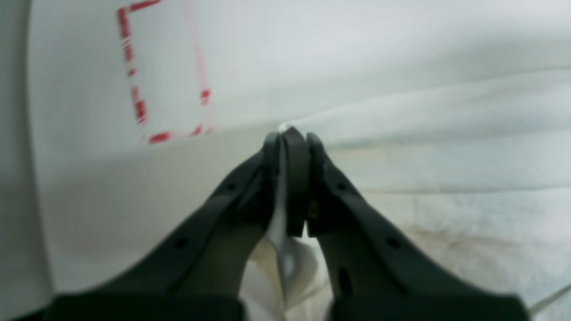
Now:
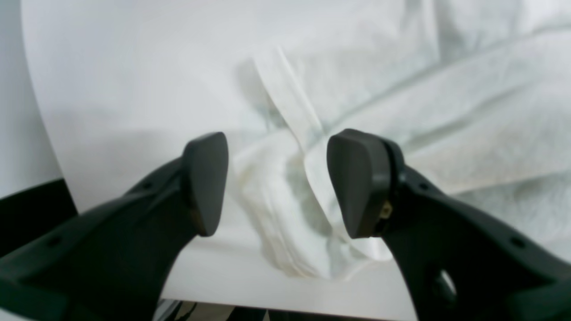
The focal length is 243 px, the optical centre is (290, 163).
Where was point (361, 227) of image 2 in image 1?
on the gripper
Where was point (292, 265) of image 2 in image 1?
out of view
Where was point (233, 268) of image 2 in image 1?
out of view
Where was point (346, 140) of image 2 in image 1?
on the gripper
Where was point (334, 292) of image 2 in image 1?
out of view
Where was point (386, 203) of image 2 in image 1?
on the gripper
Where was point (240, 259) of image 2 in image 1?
out of view
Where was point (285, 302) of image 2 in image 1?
out of view
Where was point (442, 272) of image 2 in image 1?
on the gripper
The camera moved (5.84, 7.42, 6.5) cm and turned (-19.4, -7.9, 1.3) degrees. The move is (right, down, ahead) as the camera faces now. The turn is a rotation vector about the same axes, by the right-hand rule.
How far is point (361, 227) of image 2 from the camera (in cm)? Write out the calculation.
Match in image 1: it moves with the camera, so can't triangulate
Estimated depth ~ 8.4 cm
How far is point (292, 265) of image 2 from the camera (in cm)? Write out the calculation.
Match in image 1: out of view, so can't triangulate
Estimated depth ~ 19.5 cm
